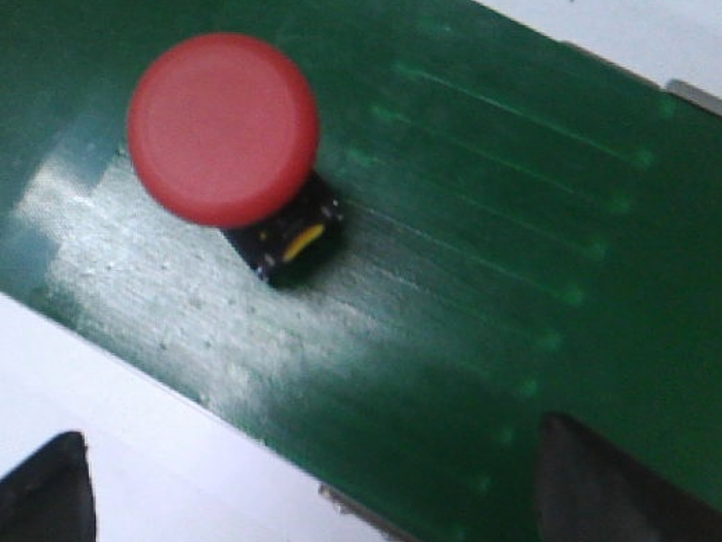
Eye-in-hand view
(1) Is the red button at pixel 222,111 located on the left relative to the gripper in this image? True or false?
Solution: true
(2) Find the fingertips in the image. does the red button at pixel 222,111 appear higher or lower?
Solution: higher
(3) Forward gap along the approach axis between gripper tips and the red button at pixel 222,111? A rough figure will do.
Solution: 0.05 m
